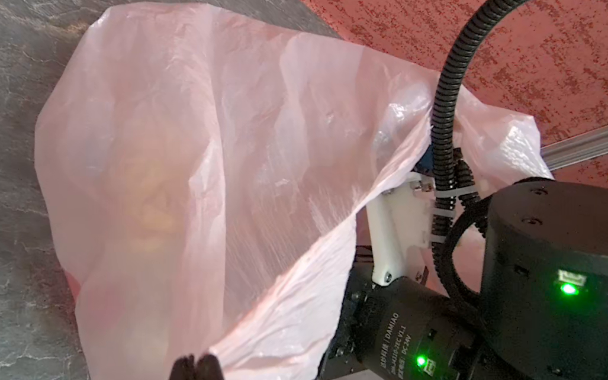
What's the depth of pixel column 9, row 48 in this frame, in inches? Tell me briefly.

From the lens, pixel column 9, row 48 is about 9.2 in away.

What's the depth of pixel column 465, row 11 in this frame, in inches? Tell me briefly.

From the lens, pixel column 465, row 11 is about 25.4 in away.

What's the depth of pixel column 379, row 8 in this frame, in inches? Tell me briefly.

From the lens, pixel column 379, row 8 is about 24.9 in away.

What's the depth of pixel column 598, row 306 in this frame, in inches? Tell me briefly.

From the lens, pixel column 598, row 306 is about 6.9 in away.

